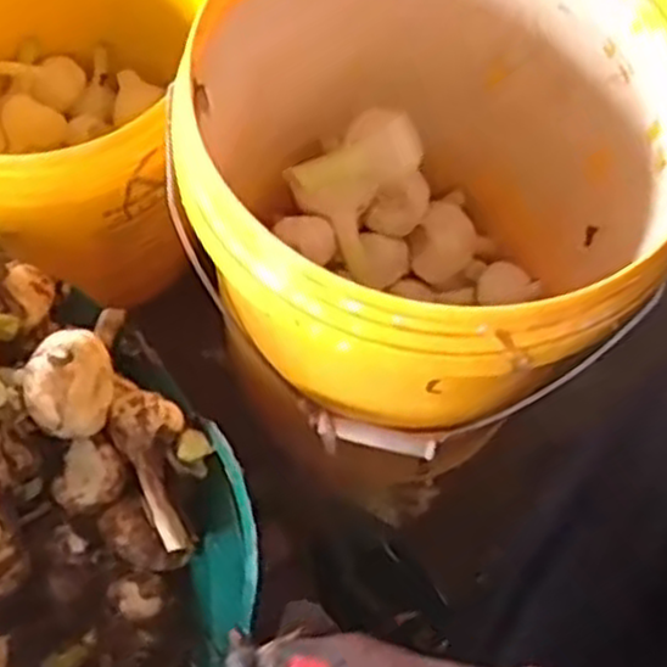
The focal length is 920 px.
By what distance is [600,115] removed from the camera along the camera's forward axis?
0.641 metres

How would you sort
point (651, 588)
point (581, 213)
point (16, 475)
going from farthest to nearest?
1. point (581, 213)
2. point (16, 475)
3. point (651, 588)

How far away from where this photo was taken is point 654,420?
1.754 feet

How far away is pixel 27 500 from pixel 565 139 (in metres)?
0.447

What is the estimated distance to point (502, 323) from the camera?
0.467 m

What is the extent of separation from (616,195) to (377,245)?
0.660 feet

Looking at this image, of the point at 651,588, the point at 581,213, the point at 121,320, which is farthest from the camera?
the point at 581,213

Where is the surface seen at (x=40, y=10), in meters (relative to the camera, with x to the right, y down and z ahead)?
(-0.250, -0.276, 0.774)

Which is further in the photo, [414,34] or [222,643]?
[414,34]

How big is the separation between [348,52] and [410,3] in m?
0.058

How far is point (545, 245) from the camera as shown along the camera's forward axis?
2.398 feet

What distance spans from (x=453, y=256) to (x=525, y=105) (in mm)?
135

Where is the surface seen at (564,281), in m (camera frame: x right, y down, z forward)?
(0.179, -0.040, 0.733)

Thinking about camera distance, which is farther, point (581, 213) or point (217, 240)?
point (581, 213)

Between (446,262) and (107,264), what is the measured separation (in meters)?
0.276

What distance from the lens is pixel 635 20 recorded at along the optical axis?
585mm

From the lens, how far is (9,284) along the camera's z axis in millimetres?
598

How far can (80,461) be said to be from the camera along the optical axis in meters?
0.570

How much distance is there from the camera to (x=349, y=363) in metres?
0.505

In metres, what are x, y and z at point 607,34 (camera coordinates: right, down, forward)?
(0.177, -0.193, 0.611)

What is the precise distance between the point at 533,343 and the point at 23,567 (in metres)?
0.352

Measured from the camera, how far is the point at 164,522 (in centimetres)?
56.3

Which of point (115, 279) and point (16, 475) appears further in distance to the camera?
point (115, 279)
